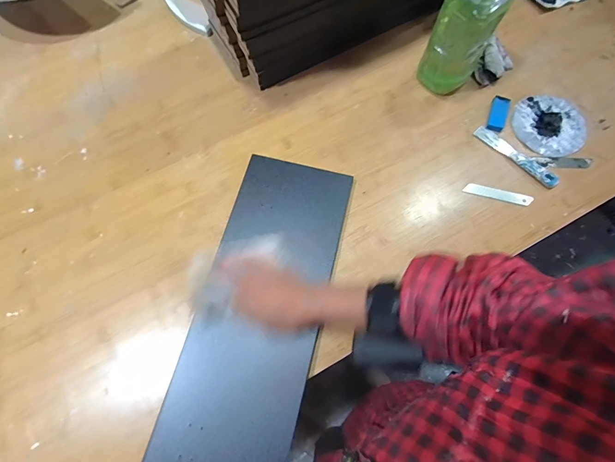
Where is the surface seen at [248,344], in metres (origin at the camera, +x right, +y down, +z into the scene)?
(-0.072, 0.139, 0.429)

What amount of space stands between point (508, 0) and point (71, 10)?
72.2cm

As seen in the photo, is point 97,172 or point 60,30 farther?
point 60,30

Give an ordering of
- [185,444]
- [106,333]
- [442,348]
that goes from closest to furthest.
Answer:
[442,348] → [185,444] → [106,333]

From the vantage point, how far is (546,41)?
2.010ft

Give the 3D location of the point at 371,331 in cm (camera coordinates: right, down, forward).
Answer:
(6.7, 10.5, 36.7)

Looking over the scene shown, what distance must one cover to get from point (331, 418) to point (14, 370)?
2.953 feet

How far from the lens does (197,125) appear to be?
0.560 metres

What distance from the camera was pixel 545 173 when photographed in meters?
0.524

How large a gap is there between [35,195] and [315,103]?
45.0 cm

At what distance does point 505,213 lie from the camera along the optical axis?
51.3cm

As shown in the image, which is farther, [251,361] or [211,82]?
[211,82]

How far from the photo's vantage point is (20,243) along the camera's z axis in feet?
1.632

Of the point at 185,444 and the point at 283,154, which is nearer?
the point at 185,444

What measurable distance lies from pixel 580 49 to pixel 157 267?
30.94 inches

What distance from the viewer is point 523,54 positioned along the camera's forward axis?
62.2 centimetres

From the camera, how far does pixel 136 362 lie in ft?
1.458

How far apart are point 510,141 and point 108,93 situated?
0.657 meters

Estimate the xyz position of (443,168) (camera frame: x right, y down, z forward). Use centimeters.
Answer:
(21.3, -9.7, 54.6)

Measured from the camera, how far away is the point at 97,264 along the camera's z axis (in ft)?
1.594

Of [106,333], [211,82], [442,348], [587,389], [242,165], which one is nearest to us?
[587,389]

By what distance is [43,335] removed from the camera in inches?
17.76

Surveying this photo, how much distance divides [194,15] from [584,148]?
68.0 cm
